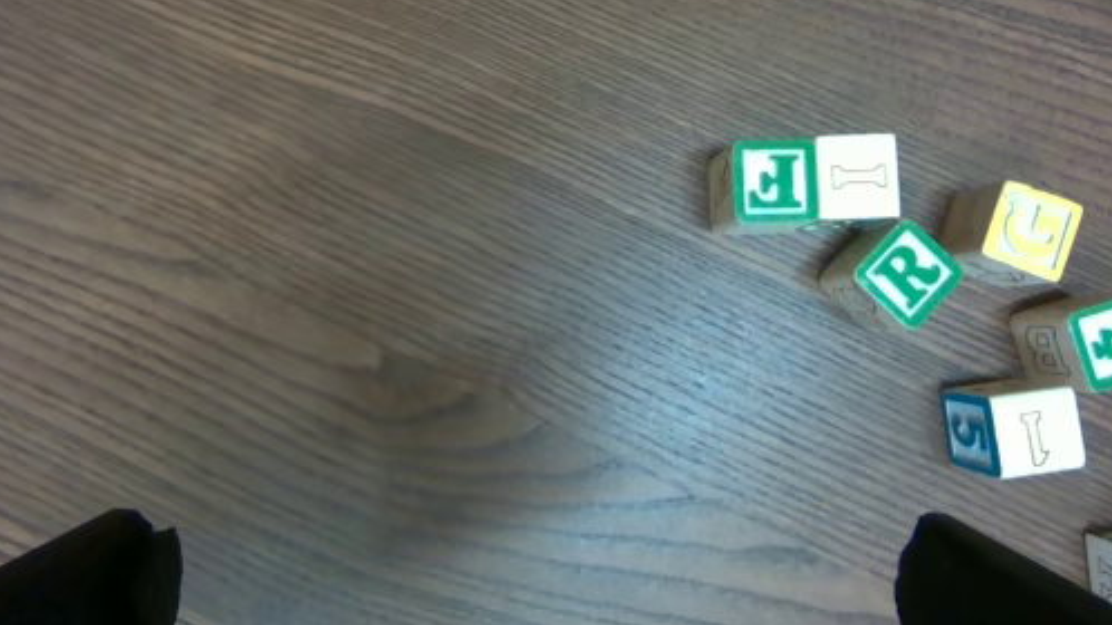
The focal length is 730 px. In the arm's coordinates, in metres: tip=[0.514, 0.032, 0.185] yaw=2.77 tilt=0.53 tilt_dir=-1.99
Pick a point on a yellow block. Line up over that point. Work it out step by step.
Yellow block: at (1037, 217)
Spot straight below the gripper: (493, 419)
Offset right in the image ≈ 0.192 m
Offset up in the image ≈ 0.076 m
Image right, in the arm's axes = (cos(yaw), sin(yaw)) = (cos(2.77), sin(2.77)) = (-0.932, 0.363)
Image up, in the arm's axes = (-sin(yaw), cos(yaw)) = (-0.363, -0.932)
Move = offset right × image right + offset up × image up = 0.192 × (-0.932, 0.363) + 0.076 × (-0.363, -0.932) = (-0.207, -0.001) m
New position = tip + move = (0.514, 0.032) + (-0.207, -0.001) = (0.307, 0.031) m
Distance to move = √((-0.207)² + (-0.001)²) = 0.207 m
Already lined up (within 0.02 m)? 0.207 ≥ 0.02, so no
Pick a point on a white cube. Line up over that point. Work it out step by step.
White cube: at (1012, 418)
Spot straight below the gripper: (493, 419)
Offset right in the image ≈ 0.181 m
Offset up in the image ≈ 0.005 m
Image right, in the arm's axes = (cos(yaw), sin(yaw)) = (cos(2.77), sin(2.77)) = (-0.932, 0.363)
Image up, in the arm's axes = (-sin(yaw), cos(yaw)) = (-0.363, -0.932)
Move = offset right × image right + offset up × image up = 0.181 × (-0.932, 0.363) + 0.005 × (-0.363, -0.932) = (-0.171, 0.061) m
New position = tip + move = (0.514, 0.032) + (-0.171, 0.061) = (0.343, 0.093) m
Distance to move = √((-0.171)² + 0.061²) = 0.182 m
Already lined up (within 0.02 m)? 0.182 ≥ 0.02, so no
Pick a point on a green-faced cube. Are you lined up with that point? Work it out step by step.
Green-faced cube: at (894, 275)
Spot straight below the gripper: (493, 419)
Offset right in the image ≈ 0.140 m
Offset up in the image ≈ 0.054 m
Image right, in the arm's axes = (cos(yaw), sin(yaw)) = (cos(2.77), sin(2.77)) = (-0.932, 0.363)
Image up, in the arm's axes = (-sin(yaw), cos(yaw)) = (-0.363, -0.932)
Move = offset right × image right + offset up × image up = 0.140 × (-0.932, 0.363) + 0.054 × (-0.363, -0.932) = (-0.150, 0.000) m
New position = tip + move = (0.514, 0.032) + (-0.150, 0.000) = (0.364, 0.032) m
Distance to move = √((-0.150)² + 0.000²) = 0.150 m
Lined up (within 0.02 m)? 0.150 ≥ 0.02, so no
